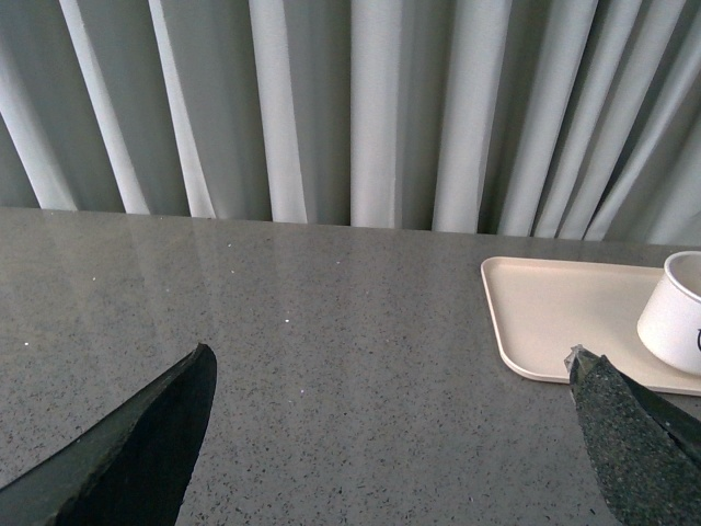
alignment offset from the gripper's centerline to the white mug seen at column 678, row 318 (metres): right by 0.281, down by 0.158
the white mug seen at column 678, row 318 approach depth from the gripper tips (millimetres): 230
